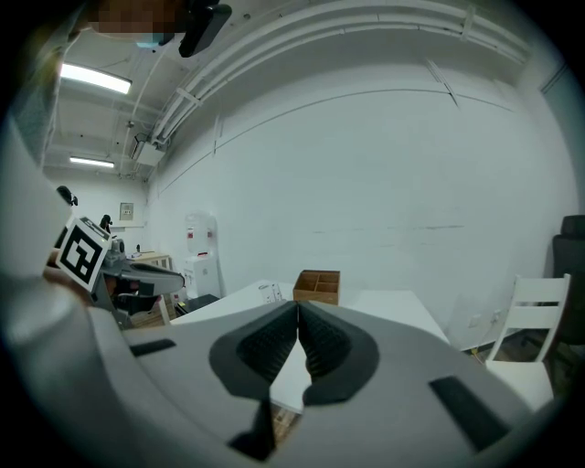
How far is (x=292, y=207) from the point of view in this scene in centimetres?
101.3

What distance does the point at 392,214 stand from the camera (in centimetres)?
73.7

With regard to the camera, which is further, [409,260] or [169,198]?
[169,198]

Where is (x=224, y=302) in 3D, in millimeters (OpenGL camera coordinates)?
(-343, -337, -588)

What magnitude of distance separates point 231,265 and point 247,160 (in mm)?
1056

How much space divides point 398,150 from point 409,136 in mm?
151

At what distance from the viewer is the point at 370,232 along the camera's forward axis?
0.797 meters

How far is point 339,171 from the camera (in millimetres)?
864

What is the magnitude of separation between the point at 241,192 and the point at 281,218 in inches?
20.43

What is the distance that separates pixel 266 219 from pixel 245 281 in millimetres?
628

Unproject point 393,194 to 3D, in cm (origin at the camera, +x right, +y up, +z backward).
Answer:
(60.7, 23.9, -72.9)

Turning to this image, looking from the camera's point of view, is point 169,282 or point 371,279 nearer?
point 169,282

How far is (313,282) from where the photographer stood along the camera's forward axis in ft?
2.119

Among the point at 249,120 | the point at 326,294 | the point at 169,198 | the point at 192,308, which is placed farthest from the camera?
the point at 169,198

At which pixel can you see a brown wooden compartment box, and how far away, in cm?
(316, 285), 56.9 cm

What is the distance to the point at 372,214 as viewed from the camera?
78.9 cm

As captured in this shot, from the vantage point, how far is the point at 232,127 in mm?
1328

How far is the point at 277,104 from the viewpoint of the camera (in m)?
1.063
